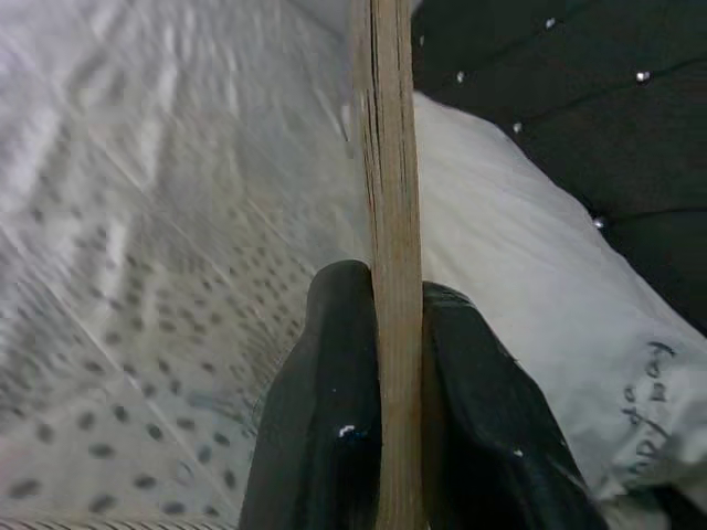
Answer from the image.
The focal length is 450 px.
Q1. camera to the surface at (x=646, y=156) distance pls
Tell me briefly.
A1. The depth is 0.646m.

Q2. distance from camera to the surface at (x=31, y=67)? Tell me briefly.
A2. It's 0.323m away.

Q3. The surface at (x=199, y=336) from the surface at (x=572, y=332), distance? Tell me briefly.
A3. approx 0.278m

